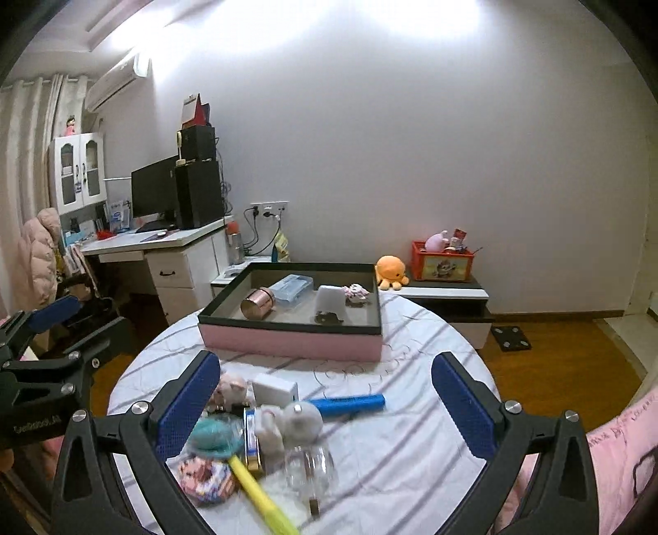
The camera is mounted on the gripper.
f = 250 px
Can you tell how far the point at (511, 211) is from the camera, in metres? Its depth is about 1.214 m.
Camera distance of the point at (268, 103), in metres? Around 1.195 m.
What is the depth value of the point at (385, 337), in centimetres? About 38.6 cm from the camera.
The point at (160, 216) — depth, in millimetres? Estimated at 1545 mm.
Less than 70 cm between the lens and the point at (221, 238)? no
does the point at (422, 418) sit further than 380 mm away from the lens no
